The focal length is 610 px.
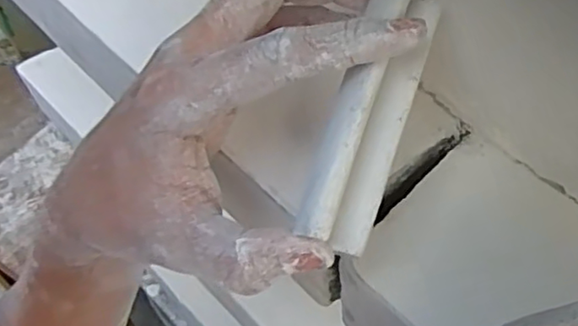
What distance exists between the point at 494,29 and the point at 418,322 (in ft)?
0.384

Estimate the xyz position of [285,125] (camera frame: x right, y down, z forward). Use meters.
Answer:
(-0.001, -0.017, 0.282)

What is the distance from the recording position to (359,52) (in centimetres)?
19.7

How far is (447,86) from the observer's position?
0.884 ft

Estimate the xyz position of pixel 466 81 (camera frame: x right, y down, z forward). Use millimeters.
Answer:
(78, -36, 260)

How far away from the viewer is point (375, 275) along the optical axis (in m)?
0.236

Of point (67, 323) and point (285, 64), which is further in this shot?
point (67, 323)

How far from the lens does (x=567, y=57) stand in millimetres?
206

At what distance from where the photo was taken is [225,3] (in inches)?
9.00

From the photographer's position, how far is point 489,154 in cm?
26.4

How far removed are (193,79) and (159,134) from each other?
2.5cm

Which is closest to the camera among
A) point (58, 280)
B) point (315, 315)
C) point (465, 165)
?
point (465, 165)

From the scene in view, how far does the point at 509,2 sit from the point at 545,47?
0.021m

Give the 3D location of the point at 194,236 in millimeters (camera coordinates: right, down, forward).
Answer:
(-32, 25, 223)

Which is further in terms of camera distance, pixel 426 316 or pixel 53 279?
pixel 53 279

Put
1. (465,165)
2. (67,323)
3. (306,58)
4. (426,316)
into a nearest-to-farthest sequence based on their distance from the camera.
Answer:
1. (306,58)
2. (426,316)
3. (465,165)
4. (67,323)

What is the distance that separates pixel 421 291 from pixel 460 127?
0.083 metres

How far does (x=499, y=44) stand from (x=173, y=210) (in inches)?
5.52

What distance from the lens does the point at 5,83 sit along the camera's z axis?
244.4 cm

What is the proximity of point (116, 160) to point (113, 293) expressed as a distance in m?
0.116

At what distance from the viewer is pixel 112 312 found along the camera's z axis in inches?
13.79

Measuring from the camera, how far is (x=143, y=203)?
236mm

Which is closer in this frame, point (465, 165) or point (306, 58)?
point (306, 58)
